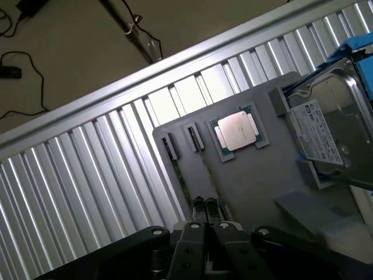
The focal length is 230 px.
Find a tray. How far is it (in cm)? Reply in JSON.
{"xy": [250, 180], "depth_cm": 29.6}
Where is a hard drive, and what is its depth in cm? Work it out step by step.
Location: (327, 129)
Opposite edges: (315, 75), (355, 184)
Apparent span = sqrt((355 - 315)**2 + (184 - 75)**2) = 116 px
Real span ~ 9.8 cm
Distance = focal length * real span / apparent span = 230 * 9.8 / 116 = 19.4 cm
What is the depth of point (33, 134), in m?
0.331
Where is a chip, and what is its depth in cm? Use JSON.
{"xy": [237, 129], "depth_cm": 28.5}
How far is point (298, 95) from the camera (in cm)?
22.9
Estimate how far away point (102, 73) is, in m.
1.149
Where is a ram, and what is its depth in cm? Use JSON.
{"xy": [182, 183], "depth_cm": 30.3}
